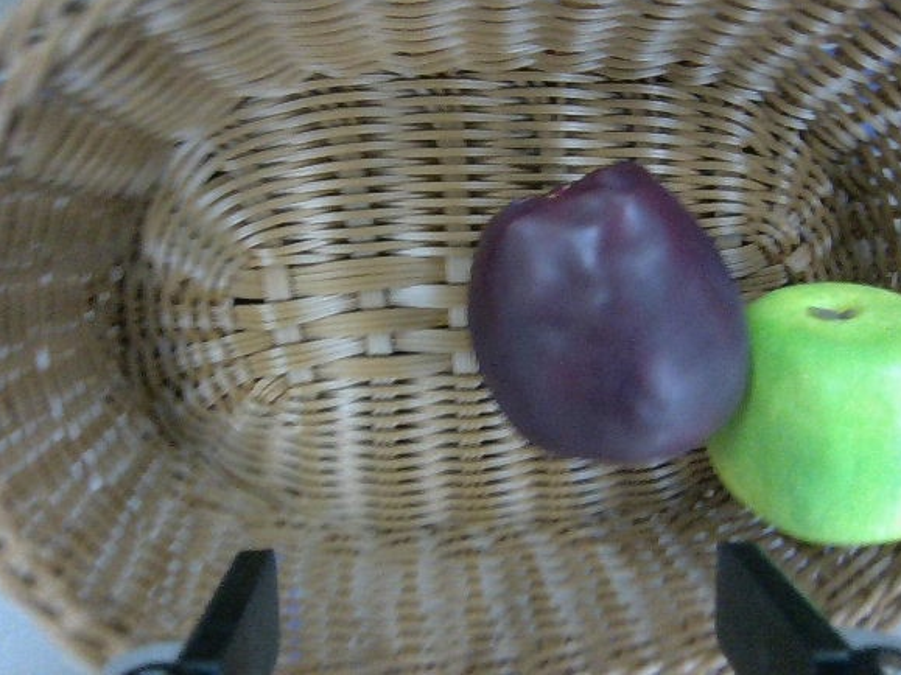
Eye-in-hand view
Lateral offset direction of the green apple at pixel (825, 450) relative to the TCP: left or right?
Going by the photo, right.
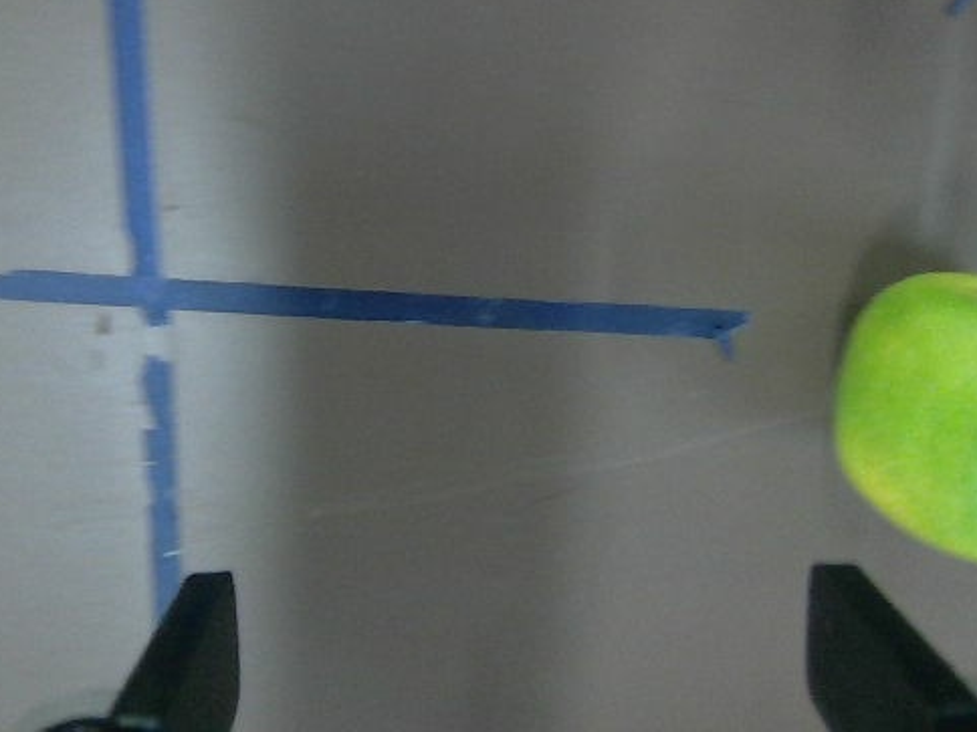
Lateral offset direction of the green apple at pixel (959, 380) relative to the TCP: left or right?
Going by the photo, right.
